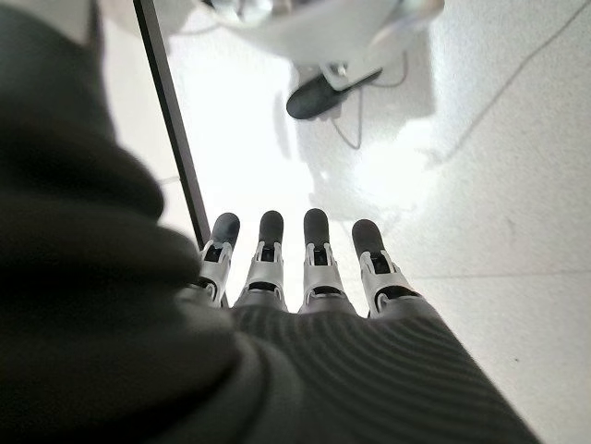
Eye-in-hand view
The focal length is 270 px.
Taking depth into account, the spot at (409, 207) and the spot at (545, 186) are 221 mm apart.
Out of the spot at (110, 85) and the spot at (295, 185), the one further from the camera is the spot at (295, 185).
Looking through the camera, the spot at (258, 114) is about 575 mm away.
